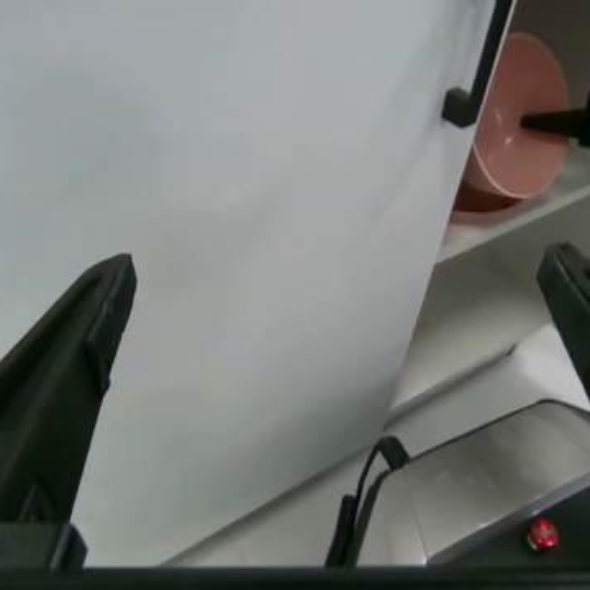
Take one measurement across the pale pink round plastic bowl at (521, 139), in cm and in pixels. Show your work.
Physical span: about 14.9 cm
Edges: (506, 195), (547, 50)
Span in the image = sqrt((547 - 506)^2 + (195 - 50)^2) = 151 px
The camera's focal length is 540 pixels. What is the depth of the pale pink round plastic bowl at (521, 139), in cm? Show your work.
Distance = focal length * physical span / span in the image = 540 * 14.9 / 151 = 53.3 cm
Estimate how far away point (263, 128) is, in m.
0.263
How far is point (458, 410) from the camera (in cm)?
83.5
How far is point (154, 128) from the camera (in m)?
0.232
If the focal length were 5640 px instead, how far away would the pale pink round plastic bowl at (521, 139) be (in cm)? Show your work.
Distance = focal length * physical span / span in the image = 5640 * 14.9 / 151 = 556.5 cm
